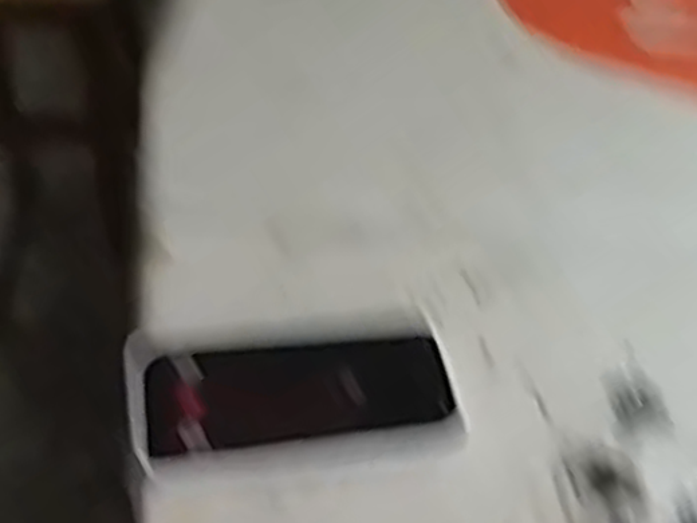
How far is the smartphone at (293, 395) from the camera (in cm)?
50.5
